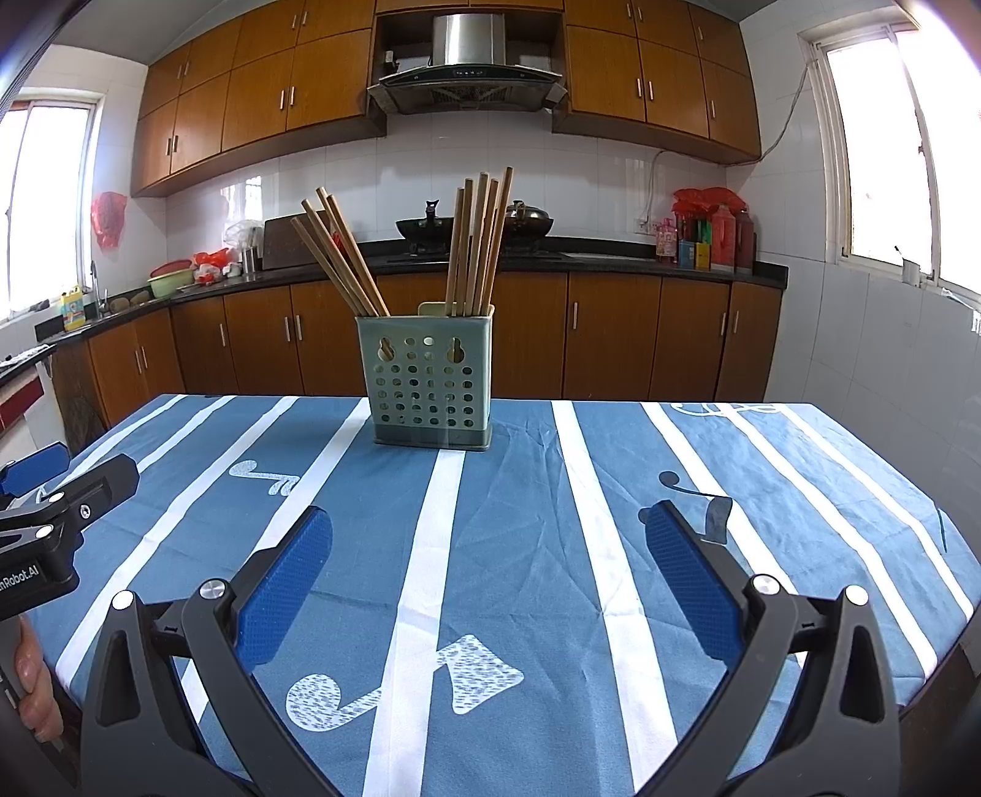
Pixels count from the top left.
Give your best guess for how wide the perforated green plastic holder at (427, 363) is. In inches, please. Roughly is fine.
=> 5 inches.
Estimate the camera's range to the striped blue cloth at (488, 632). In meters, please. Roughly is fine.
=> 0.20 meters.
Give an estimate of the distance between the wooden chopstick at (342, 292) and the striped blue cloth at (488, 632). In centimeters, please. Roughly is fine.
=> 31 centimeters.
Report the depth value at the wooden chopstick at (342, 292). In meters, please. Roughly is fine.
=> 0.33 meters.
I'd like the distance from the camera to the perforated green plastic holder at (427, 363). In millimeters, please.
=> 367 millimeters.
